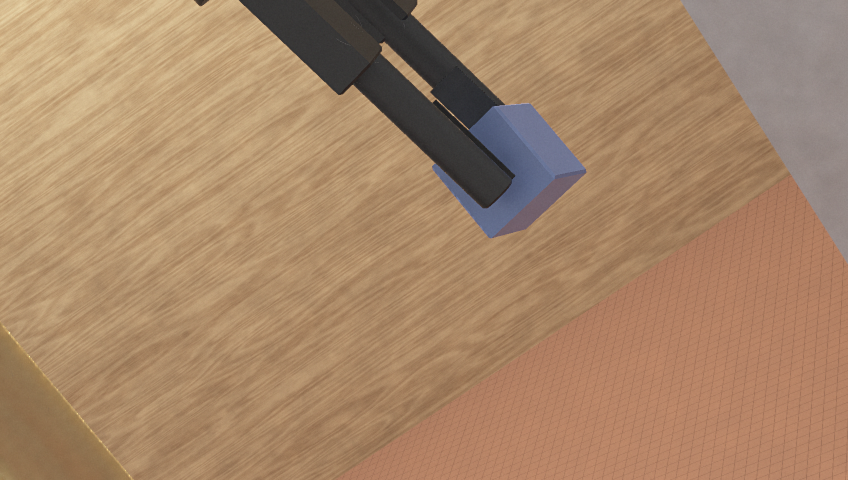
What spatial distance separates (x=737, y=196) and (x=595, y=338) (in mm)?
420

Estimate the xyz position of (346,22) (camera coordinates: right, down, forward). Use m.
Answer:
(-0.029, -0.080, 0.680)

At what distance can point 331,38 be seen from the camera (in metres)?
0.668

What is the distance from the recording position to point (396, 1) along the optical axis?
2.421 feet

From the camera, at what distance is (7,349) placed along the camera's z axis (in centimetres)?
117.9

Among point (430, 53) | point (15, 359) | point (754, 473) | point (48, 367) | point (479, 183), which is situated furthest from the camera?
point (48, 367)

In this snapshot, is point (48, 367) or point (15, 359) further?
point (48, 367)

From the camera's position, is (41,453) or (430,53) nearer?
(430,53)

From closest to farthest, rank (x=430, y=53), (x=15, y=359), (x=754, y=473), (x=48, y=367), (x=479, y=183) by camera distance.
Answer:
(x=479, y=183)
(x=430, y=53)
(x=15, y=359)
(x=754, y=473)
(x=48, y=367)

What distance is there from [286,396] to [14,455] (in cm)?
260.2

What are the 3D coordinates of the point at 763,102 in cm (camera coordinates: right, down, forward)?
(41.3, -16.7, 224.8)

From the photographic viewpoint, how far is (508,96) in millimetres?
3637

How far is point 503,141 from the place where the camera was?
2.314 feet

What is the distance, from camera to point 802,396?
9.964 feet

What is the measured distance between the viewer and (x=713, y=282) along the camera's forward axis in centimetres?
356.5

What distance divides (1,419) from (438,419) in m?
2.650

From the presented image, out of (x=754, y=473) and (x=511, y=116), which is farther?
(x=754, y=473)

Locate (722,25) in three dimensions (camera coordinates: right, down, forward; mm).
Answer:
(357, -257, 2209)

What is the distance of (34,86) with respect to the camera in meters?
3.527

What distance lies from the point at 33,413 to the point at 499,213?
1.864 ft

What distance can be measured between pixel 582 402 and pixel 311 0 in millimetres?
2859

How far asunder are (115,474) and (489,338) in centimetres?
258.0

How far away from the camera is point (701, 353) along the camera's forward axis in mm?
3362
